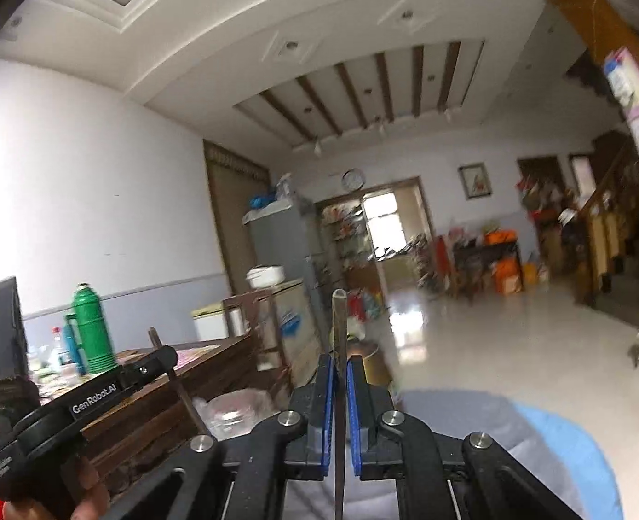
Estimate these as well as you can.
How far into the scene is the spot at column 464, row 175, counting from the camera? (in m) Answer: 4.09 m
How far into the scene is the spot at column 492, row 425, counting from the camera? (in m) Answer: 0.41 m
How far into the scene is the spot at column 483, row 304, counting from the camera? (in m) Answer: 3.24 m
